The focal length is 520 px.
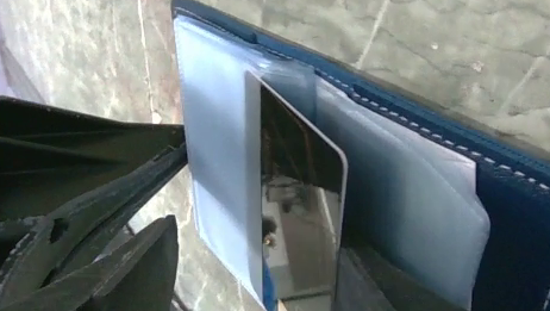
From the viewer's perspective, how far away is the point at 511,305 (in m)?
0.102

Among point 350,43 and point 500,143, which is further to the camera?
point 350,43

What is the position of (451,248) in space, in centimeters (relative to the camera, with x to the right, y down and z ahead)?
(3.6, 1.9, 10.5)

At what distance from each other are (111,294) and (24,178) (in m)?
0.109

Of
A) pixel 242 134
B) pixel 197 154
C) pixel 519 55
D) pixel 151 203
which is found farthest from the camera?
pixel 151 203

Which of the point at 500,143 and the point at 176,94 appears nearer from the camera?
the point at 500,143

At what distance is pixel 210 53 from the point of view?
16.2 centimetres

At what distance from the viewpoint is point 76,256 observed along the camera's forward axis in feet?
0.571

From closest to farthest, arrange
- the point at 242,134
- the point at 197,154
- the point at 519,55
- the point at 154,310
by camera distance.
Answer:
the point at 519,55
the point at 154,310
the point at 242,134
the point at 197,154

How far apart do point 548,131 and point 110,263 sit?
0.087m

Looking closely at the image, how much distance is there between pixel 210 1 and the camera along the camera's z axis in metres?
0.179

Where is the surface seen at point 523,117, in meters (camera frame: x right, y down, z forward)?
(0.045, -0.007, 0.094)

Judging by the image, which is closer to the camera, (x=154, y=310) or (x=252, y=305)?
(x=154, y=310)

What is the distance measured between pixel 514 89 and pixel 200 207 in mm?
140

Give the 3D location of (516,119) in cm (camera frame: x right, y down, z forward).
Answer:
(4.5, -0.7, 9.6)

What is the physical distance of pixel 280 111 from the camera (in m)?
0.134

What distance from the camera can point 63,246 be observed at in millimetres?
164

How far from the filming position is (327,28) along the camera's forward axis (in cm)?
13.2

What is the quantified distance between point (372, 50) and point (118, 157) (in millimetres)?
116

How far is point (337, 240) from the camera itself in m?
0.125

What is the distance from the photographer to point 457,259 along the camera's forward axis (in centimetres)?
10.4

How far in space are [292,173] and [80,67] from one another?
27.6cm

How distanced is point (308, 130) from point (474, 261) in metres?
0.047
